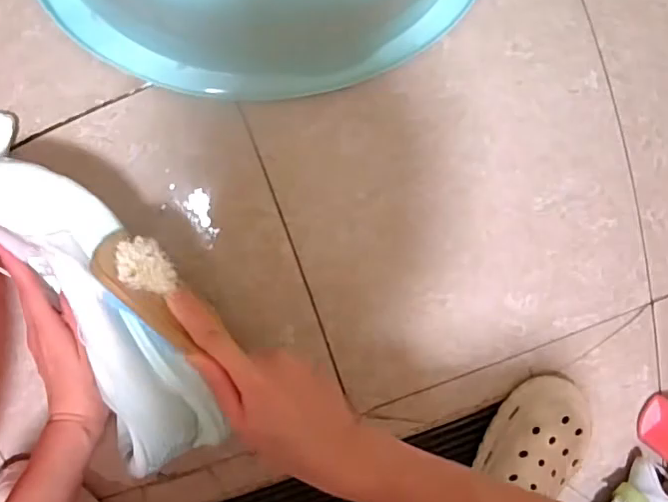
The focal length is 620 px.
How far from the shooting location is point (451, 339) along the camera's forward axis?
0.529 m

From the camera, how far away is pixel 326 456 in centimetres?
36.6

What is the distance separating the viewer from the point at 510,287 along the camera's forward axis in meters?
0.527

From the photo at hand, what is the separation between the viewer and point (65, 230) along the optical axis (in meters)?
0.367

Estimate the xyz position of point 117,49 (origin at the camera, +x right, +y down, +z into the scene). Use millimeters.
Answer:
(-158, -160, 436)

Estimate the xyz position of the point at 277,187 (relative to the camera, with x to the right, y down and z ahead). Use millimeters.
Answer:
(-43, -50, 483)

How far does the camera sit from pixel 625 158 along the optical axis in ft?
1.707

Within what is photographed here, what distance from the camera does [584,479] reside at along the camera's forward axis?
57.0 cm

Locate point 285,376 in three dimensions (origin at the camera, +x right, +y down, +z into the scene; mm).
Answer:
(-30, 78, 377)

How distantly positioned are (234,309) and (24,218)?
19.1 centimetres

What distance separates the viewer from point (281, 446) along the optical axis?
37.1 cm

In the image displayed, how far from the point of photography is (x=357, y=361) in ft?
1.707

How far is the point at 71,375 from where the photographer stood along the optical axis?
1.326ft
